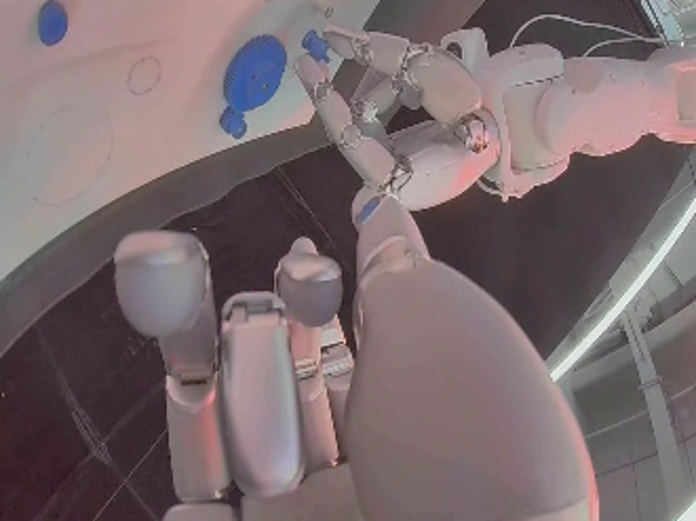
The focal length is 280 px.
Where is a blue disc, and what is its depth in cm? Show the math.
Position in the image: (254, 66)
Edge pixels: (236, 110), (273, 36)
Size in the image = sqrt((273 - 236)**2 + (110 - 36)**2) = 83 px
True size ~ 5.9 cm
Distance = focal length * true size / size in the image = 280 * 5.9 / 83 = 19.9 cm
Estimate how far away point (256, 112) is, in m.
0.26
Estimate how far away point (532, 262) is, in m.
0.98
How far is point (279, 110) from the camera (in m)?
0.30
